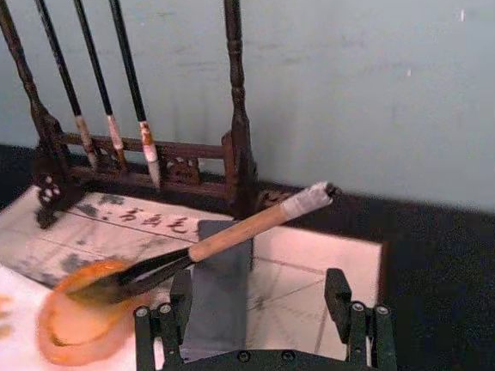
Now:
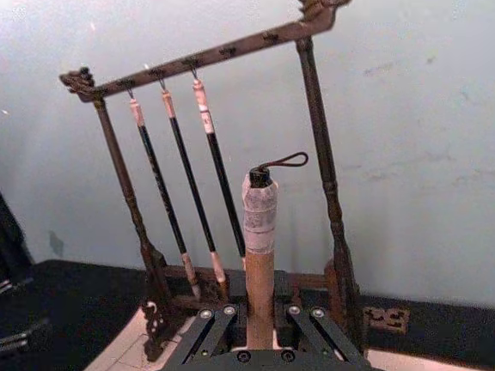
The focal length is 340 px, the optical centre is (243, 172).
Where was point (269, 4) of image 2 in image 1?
out of view
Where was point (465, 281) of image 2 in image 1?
[354, 170]
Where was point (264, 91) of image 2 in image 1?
out of view
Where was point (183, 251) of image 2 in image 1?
[77, 113]
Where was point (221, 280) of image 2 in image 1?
[118, 147]
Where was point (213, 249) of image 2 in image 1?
[110, 112]
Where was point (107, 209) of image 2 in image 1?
[1, 77]
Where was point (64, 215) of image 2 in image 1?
out of view
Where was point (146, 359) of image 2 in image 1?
[38, 227]
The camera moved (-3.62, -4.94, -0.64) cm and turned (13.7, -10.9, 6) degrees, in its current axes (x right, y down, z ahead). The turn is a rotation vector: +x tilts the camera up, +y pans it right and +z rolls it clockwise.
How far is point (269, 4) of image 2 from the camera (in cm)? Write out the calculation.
Same point in image 1: out of view, so can't triangulate
Depth ≈ 38.0 cm
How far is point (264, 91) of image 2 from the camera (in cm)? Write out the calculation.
Same point in image 1: out of view, so can't triangulate
Depth ≈ 42.0 cm
